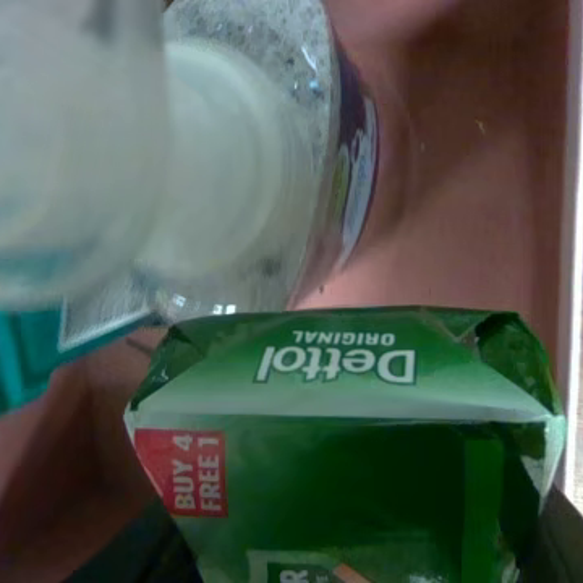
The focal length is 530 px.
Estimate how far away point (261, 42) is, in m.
0.102
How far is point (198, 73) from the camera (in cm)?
8.5
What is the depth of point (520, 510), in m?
0.062
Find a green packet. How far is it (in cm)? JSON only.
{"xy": [348, 431], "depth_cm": 6.0}
